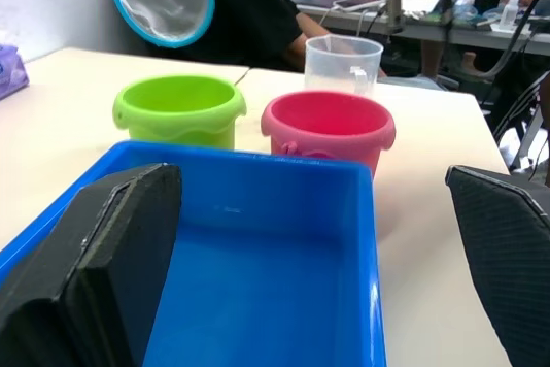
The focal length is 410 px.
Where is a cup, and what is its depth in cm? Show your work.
Pixel: (342, 64)
Edges: (306, 59), (378, 68)
Size in the image = √((378 - 306)² + (68 - 59)²) = 73 px
True size ≈ 8.6 cm
Depth = focal length × true size / size in the image = 410 × 8.6 / 73 = 48.3 cm
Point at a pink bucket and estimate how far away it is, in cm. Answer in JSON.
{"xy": [319, 121], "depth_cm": 43.4}
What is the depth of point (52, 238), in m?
0.061
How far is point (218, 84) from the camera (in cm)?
43.0
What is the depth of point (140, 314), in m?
0.071
